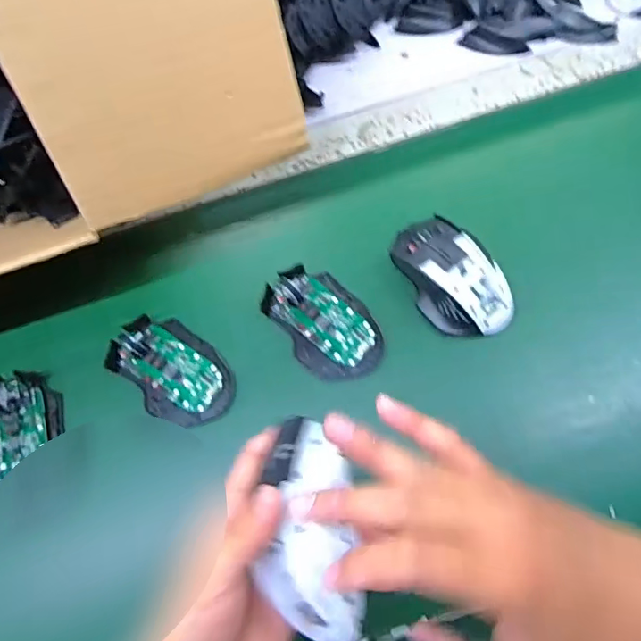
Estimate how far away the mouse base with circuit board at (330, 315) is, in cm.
45.2
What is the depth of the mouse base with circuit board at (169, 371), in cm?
44.7
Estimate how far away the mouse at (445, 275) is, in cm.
44.4
